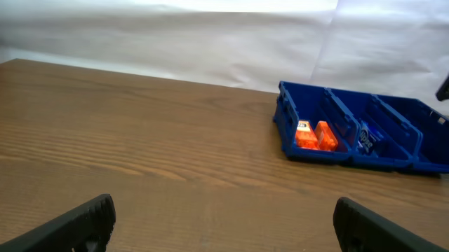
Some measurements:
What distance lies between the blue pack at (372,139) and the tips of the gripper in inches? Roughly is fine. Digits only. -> 16
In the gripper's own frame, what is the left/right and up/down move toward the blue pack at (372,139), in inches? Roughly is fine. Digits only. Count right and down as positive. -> 10, 5
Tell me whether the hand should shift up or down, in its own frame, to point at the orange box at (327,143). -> down
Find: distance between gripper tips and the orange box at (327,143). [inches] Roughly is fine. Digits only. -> 13
